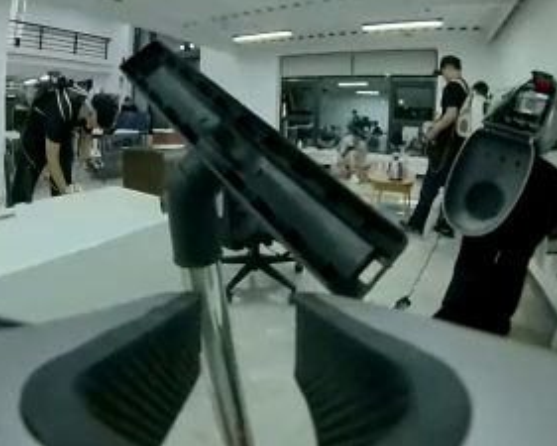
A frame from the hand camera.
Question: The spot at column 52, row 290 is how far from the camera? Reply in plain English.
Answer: 34.0 inches from the camera.

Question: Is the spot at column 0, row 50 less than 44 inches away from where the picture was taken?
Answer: nope

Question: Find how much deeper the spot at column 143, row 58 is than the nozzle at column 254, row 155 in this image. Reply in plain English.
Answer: By about 1.3 inches.

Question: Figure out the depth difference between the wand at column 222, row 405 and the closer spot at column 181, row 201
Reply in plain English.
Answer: Approximately 2.3 inches.

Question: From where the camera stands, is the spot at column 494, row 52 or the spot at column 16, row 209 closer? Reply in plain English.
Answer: The spot at column 16, row 209.

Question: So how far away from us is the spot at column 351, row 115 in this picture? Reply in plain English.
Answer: Depth: 178.4 inches.

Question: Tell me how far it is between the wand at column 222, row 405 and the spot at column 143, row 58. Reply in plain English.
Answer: Around 12.6 inches.

